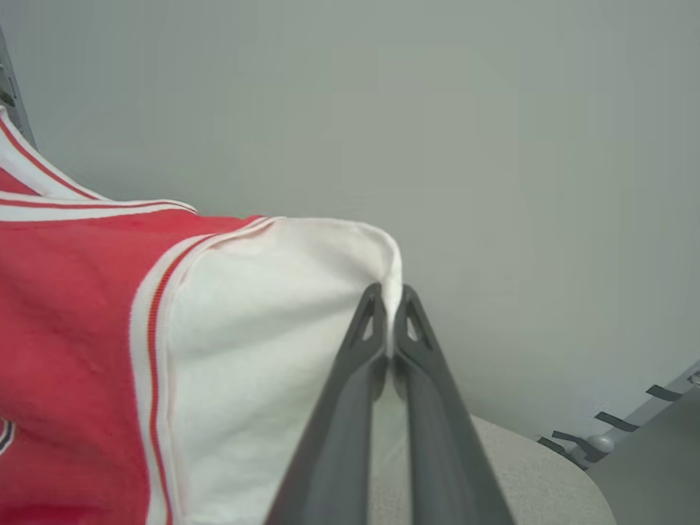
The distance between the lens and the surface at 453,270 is 50.3 centimetres.
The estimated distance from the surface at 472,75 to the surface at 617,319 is 36.2 centimetres.
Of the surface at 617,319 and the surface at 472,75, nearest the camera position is the surface at 472,75.
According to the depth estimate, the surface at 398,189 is 47.0 centimetres from the camera.
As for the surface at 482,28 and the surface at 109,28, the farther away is the surface at 109,28.
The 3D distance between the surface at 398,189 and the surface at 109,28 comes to 47.1 centimetres.
